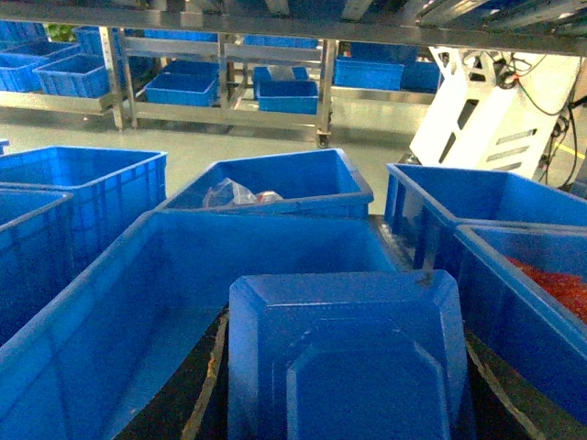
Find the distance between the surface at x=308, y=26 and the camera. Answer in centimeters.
79.7 cm
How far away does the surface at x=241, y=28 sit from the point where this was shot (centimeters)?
80.3 cm
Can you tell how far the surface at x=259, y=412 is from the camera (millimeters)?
72 mm
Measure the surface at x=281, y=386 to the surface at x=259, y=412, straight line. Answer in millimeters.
13 mm
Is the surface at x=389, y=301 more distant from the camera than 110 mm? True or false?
False
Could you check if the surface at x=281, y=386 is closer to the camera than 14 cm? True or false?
True
